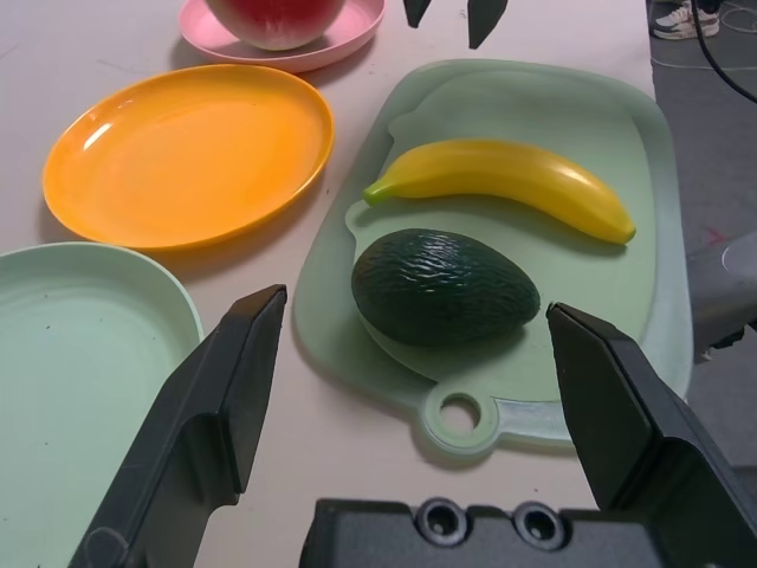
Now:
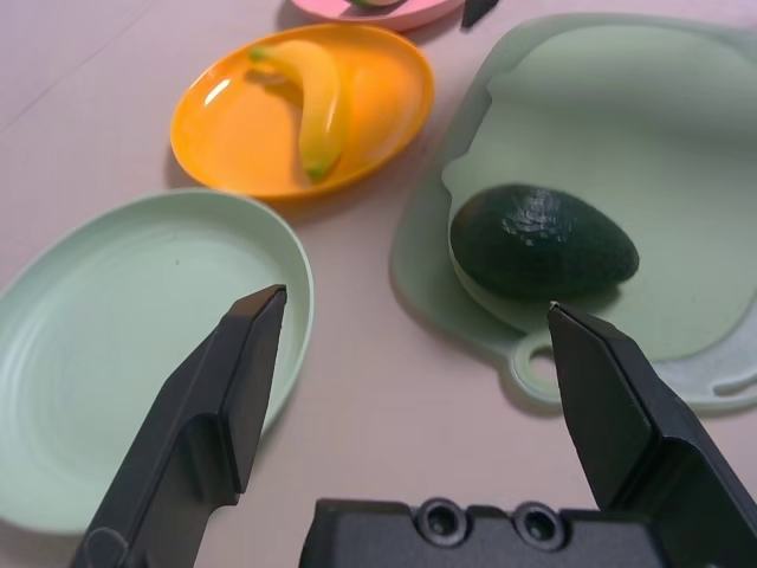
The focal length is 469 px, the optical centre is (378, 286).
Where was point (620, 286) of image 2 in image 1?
[524, 327]
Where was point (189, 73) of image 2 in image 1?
[71, 114]
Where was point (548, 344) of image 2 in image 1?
[458, 391]
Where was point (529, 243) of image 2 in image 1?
[430, 289]
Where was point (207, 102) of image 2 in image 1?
[86, 147]
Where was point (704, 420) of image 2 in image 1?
hidden
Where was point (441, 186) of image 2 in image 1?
[345, 231]
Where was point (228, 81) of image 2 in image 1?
[111, 124]
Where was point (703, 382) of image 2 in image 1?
hidden
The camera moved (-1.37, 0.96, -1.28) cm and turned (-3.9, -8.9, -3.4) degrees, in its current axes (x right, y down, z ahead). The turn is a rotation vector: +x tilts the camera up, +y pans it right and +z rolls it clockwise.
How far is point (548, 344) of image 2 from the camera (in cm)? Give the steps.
Match in image 1: (458, 391)
Lens distortion: small
With the camera's turn undone = (458, 391) rotated by (3.9, 8.9, 3.4) degrees = (528, 368)
Disparity in y = 368 - 344 = 24 px
Pixels from centre = 368 - 286 = 82 px
Depth = (focal length · move down - pixels from centre · move ahead) / disparity = (469 · 0.96 - 82 · (-1.28)) / 24 = (450.24 - (-104.96)) / 24 = 555.2 / 24 = 23.1 cm
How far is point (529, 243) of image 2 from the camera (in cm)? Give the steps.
Match in image 1: (430, 289)
Lens distortion: small
With the camera's turn undone = (430, 289) rotated by (3.9, 8.9, 3.4) degrees = (506, 262)
Disparity in x = 506 - 529 = -23 px
Pixels from centre = 506 - 378 = 128 px
Depth = (focal length · move right - pixels from centre · move ahead) / disparity = (469 · (-1.37) - 128 · (-1.28)) / (-23) = (-642.53 - (-163.84)) / (-23) = -478.69 / (-23) = 20.8 cm
